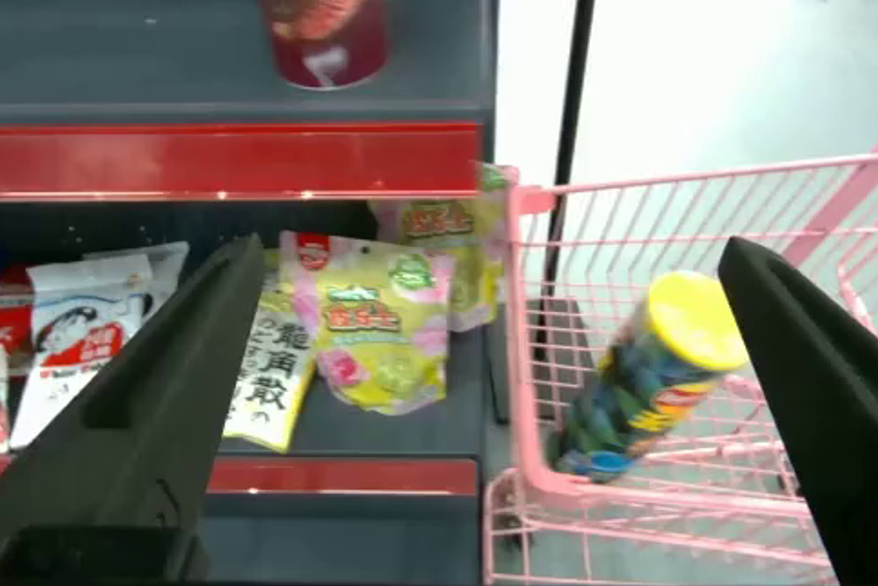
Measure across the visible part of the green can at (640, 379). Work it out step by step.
Actual size ≈ 6.6 cm
Opposite edges: (610, 345), (677, 421)
Size in pixels = √((677 - 610)² + (421 - 345)²) = 101 px
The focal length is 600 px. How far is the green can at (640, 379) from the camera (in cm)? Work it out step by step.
Distance from the camera = focal length · actual size / size in pixels = 600 · 6.6 / 101 = 39.2 cm
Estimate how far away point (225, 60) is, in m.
0.35
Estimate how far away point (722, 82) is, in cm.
204.6
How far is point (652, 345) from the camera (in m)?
0.37
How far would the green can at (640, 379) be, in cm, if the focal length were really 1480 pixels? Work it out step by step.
Distance from the camera = focal length · actual size / size in pixels = 1480 · 6.6 / 101 = 96.7 cm
